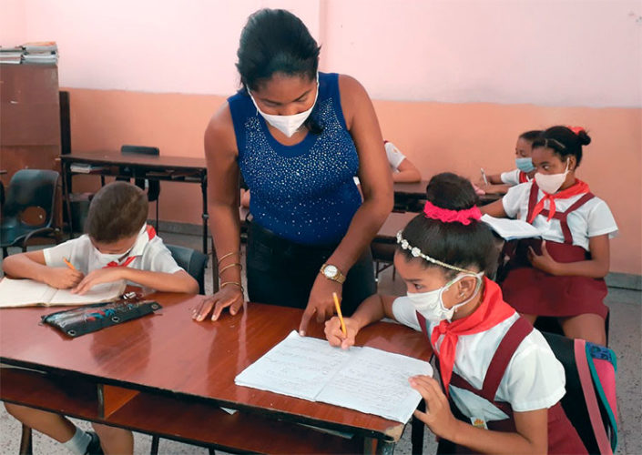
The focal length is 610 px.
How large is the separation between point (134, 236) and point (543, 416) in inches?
44.9

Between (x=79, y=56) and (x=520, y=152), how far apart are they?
13.2 feet

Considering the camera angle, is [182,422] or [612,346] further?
[612,346]

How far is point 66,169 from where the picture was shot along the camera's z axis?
480cm

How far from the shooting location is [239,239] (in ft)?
5.14

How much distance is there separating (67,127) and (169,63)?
1152 mm

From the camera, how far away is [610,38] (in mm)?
4090

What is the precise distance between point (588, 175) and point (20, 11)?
5.11 metres

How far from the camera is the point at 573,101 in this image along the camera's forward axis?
4238 mm

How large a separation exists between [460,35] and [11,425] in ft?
12.2

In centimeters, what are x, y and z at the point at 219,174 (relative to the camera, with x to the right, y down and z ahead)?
(-25, -13, 151)

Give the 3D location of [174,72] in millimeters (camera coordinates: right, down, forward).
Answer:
(-1274, -1349, 5289)

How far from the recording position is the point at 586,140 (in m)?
2.54

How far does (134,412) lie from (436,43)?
3901 mm

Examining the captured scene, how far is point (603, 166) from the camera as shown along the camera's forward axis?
420cm

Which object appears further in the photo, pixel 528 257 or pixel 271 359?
pixel 528 257

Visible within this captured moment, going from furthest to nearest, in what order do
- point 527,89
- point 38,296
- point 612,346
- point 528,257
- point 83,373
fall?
1. point 527,89
2. point 612,346
3. point 528,257
4. point 38,296
5. point 83,373

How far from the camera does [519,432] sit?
1.14 meters

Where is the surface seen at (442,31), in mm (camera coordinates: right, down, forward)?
(886, -1436, 4453)

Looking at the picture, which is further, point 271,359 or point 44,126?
point 44,126

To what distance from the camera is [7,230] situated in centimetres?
349

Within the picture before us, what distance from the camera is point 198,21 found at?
16.8 feet

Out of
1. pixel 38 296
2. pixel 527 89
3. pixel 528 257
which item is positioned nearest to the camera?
pixel 38 296
